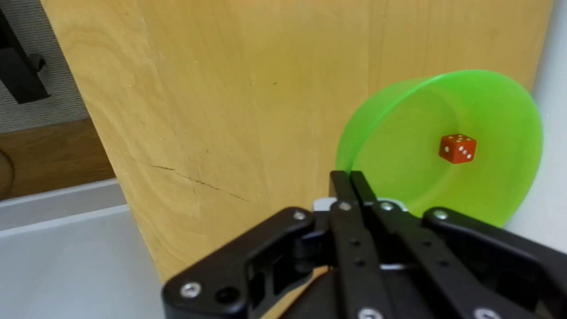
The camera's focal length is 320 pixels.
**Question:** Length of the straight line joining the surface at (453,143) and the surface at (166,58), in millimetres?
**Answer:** Approx. 237 mm.

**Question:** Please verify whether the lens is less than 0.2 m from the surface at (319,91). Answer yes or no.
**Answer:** No.

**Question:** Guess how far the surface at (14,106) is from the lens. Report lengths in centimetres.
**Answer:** Approx. 95.9 cm.

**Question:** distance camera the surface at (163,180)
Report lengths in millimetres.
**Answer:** Approx. 331 mm.

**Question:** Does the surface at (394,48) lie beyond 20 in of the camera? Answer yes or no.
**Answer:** No.

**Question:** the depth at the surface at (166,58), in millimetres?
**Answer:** Approx. 280 mm.

